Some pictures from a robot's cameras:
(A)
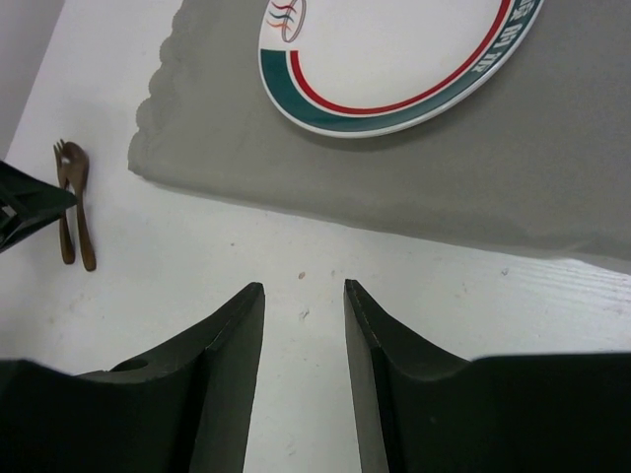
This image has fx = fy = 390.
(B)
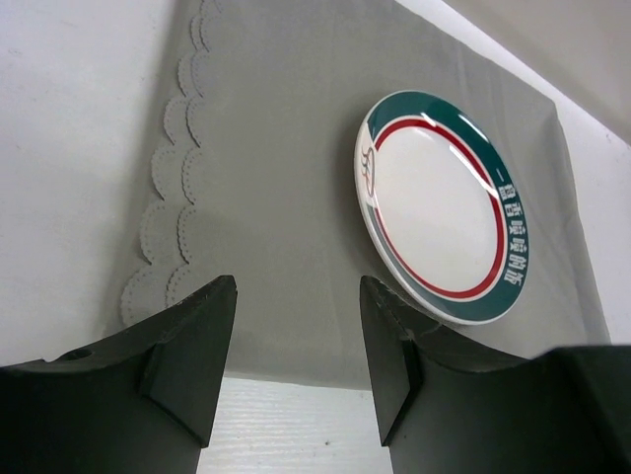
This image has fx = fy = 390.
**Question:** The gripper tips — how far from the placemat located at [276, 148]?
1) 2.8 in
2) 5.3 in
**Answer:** 2

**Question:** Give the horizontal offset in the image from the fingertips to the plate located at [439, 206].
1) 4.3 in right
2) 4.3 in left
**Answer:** 1

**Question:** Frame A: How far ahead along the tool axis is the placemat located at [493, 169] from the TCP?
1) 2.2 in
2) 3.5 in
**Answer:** 2

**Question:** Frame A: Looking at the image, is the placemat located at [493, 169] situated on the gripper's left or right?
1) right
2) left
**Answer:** 1

